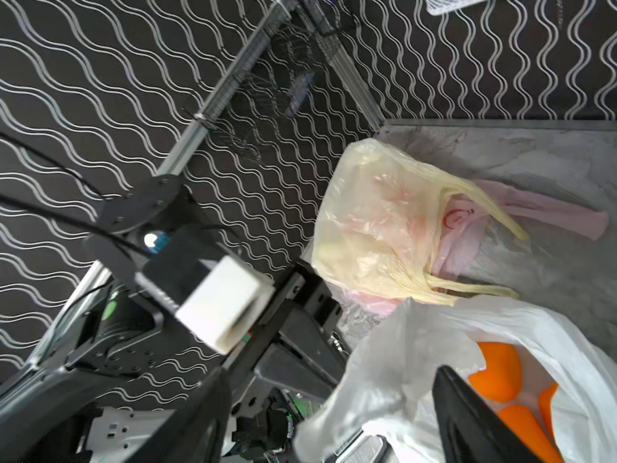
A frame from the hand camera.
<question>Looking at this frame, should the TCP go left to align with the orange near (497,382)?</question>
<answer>no</answer>
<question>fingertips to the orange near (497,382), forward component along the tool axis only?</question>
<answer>7 inches</answer>
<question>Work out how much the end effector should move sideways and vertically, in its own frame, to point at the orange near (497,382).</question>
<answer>right 8 inches, down 9 inches</answer>
